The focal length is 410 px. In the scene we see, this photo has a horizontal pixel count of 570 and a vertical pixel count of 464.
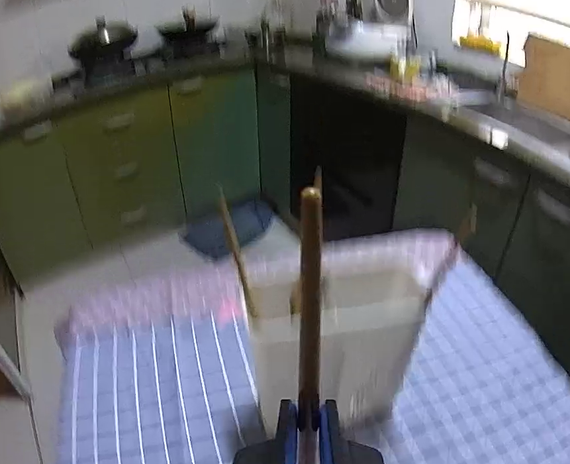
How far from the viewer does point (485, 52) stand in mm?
1324

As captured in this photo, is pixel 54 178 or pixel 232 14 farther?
pixel 232 14

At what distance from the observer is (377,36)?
1.444m

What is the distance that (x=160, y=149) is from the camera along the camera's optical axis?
1.684m

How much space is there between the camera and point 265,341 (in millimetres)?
277

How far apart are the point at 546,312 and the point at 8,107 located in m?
2.033

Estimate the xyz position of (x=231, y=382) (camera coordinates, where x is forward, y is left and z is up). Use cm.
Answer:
(41.8, 6.0, -16.1)

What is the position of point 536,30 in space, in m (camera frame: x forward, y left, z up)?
(1.148, -0.875, 0.787)

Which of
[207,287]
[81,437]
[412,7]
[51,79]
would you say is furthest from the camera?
[51,79]

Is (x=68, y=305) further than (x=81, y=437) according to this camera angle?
Yes

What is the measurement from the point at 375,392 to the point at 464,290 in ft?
0.869

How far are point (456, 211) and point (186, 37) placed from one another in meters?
1.388

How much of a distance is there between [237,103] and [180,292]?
1392mm

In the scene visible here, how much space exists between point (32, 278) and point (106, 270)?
0.365 m

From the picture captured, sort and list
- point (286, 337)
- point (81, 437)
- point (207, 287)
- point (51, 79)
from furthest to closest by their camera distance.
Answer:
point (51, 79) > point (207, 287) > point (81, 437) > point (286, 337)

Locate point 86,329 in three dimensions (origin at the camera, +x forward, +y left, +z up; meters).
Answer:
(0.489, 0.268, -0.119)

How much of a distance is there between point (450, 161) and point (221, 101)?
1080 mm

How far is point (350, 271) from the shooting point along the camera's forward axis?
333mm

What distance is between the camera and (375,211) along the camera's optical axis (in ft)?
4.429

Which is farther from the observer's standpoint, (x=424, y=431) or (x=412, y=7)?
(x=412, y=7)

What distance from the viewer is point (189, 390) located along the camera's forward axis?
41.1 centimetres

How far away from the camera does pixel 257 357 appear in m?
0.292

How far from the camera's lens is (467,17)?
1.367 meters
